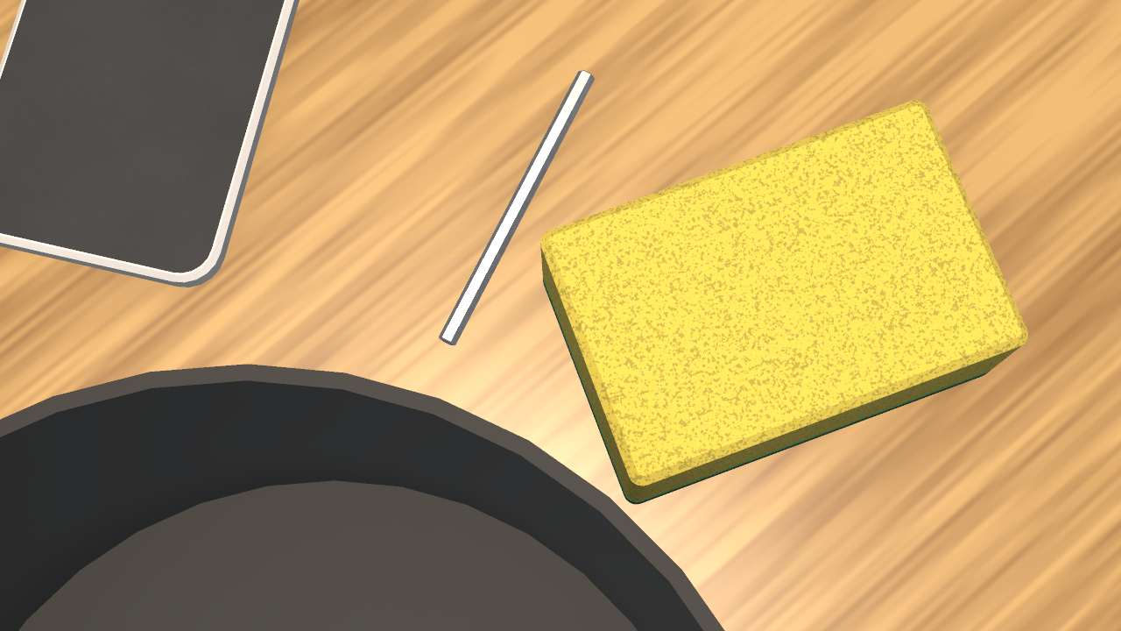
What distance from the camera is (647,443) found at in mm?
363

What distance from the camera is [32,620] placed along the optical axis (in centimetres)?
38.8

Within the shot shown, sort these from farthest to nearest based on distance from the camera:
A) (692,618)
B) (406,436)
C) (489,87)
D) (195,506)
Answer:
(489,87) > (195,506) > (406,436) > (692,618)

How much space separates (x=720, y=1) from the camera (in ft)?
1.41

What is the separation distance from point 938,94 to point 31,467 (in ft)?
0.80

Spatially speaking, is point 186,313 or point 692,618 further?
point 186,313

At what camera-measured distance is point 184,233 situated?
40.6cm

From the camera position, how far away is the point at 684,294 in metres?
0.37

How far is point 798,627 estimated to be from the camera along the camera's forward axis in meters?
0.39

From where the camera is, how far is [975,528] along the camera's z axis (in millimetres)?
396

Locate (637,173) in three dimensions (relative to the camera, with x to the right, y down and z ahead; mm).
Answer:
(20, -36, 417)

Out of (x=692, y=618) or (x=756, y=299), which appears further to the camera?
(x=756, y=299)

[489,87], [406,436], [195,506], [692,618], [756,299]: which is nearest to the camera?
[692,618]

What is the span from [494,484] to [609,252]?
66 mm

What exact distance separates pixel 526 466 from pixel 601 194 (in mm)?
138

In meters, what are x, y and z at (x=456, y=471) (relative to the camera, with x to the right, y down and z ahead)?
(-0.022, 0.033, 0.344)

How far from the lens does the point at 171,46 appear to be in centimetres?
41.7

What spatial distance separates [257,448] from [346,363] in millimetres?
61

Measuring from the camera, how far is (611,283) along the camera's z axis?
1.220ft

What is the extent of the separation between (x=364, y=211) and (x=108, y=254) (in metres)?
0.06

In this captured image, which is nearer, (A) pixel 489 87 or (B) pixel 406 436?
(B) pixel 406 436

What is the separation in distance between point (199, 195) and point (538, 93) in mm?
90

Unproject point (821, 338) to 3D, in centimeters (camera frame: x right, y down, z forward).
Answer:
(5.9, 0.5, 36.9)
